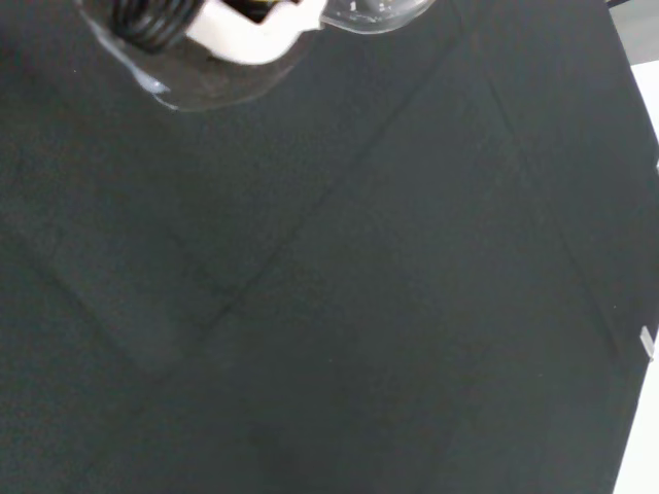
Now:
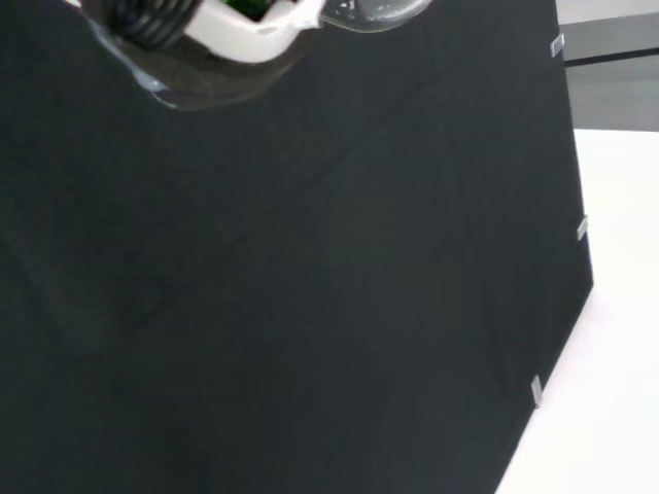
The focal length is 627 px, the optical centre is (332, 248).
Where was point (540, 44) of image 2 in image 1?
out of view
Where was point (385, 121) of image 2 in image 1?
[419, 88]
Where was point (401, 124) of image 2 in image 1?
[436, 87]
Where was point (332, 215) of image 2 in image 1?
[381, 194]
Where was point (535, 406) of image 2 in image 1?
[650, 358]
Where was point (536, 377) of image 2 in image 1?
[644, 328]
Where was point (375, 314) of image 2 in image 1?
[449, 288]
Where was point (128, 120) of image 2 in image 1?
[152, 135]
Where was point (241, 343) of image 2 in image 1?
[312, 338]
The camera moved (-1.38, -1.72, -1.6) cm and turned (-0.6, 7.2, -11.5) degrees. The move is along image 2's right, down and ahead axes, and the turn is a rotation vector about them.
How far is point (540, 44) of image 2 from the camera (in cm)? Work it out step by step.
In image 1: out of view, so can't triangulate
Estimated depth ≈ 78.3 cm
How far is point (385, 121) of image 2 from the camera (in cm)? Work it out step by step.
In image 1: (419, 88)
Lens distortion: small
Corrected for the turn = (419, 88) rotated by (0.6, -7.2, 11.5) degrees = (371, 96)
Shift in y = 96 − 121 = -25 px
Pixels from centre = 96 − 248 = -152 px
Depth = (focal length × move down − pixels from centre × move ahead) / shift = (627 × (-1.72) − (-152) × (-1.6)) / (-25) = (-1078.44 − 243.2) / (-25) = -1321.64 / (-25) = 52.9 cm
